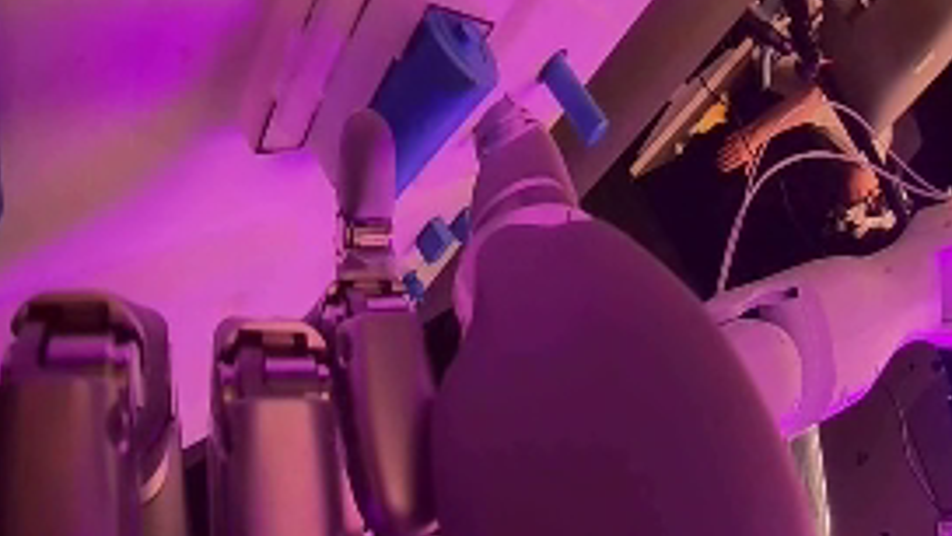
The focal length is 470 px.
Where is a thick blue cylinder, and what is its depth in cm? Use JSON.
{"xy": [449, 64], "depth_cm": 13.6}
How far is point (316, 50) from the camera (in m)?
0.12
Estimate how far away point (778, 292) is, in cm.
31.6
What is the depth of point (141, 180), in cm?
12.4
